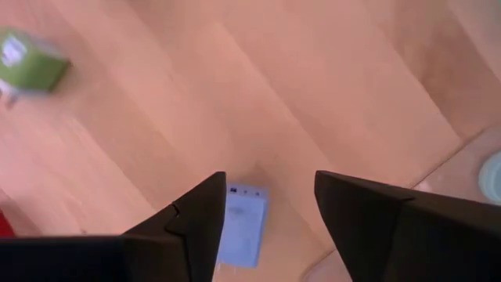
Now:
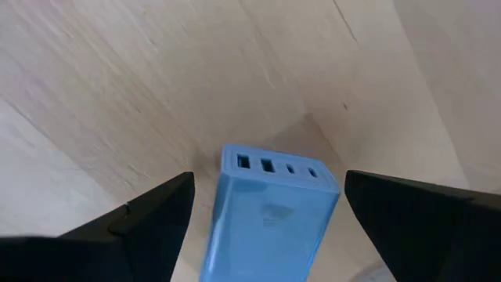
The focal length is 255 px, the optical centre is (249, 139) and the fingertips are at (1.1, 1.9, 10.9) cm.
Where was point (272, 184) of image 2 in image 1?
[235, 197]
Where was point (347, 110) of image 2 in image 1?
[276, 160]
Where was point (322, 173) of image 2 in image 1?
[262, 194]
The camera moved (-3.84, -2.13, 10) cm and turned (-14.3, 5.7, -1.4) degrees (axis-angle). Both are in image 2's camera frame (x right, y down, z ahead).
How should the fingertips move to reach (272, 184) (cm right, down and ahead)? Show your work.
In image 1: (235, 197)
Lens distortion: small
Without the rotation = (235, 197) rotated by (14.3, -5.7, 1.4) degrees = (209, 132)
Disparity in x = 209 - 272 = -63 px
Pixels from centre = 209 - 249 = -40 px
Depth = (focal length × move right - pixels from centre × move ahead) / disparity = (255 × (-3.84) - (-40) × 10) / (-63) = (-979.2 - (-400)) / (-63) = -579.2 / (-63) = 9.2 cm
Right of the camera = (x - centre x) × depth / focal length = (272 - 249) × 9.2 / 255 = 0.8 cm
Down from the camera = (y - centre y) × depth / focal length = (184 - 139) × 9.2 / 255 = 1.6 cm
Offset = (right, down, depth) - fingertips = (0.8, 1.6, 9.2) - (1.1, 1.9, 10.9) = (-0.3, -0.3, -1.7) cm
Between the fingers? yes
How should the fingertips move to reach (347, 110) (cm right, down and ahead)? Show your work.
In image 1: (276, 160)
Lens distortion: small
Without the rotation = (276, 160) rotated by (14.3, -5.7, 1.4) degrees = (251, 96)
Disparity in x = 251 - 347 = -96 px
Pixels from centre = 251 - 249 = 2 px
Depth = (focal length × move right - pixels from centre × move ahead) / disparity = (255 × (-3.84) - 2 × 10) / (-96) = (-979.2 - 20) / (-96) = -999.2 / (-96) = 10.4 cm
Right of the camera = (x - centre x) × depth / focal length = (347 - 249) × 10.4 / 255 = 4.0 cm
Down from the camera = (y - centre y) × depth / focal length = (110 - 139) × 10.4 / 255 = -1.2 cm
Offset = (right, down, depth) - fingertips = (4.0, -1.2, 10.4) - (1.1, 1.9, 10.9) = (2.9, -3.1, -0.5) cm
Between the fingers? no
